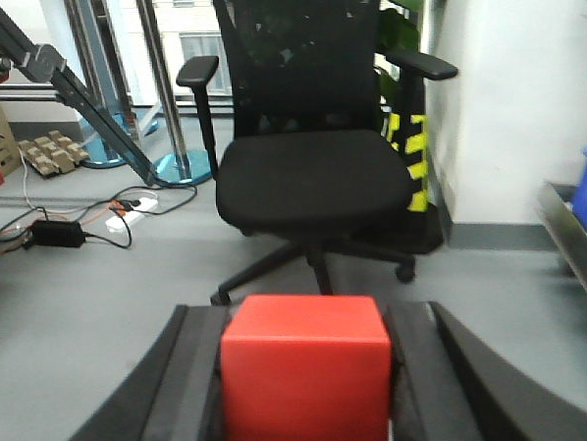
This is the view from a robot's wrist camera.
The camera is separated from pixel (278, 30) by 4.7 feet.
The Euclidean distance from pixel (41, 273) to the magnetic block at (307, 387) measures 6.0 feet.
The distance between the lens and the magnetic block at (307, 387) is 0.3 feet.
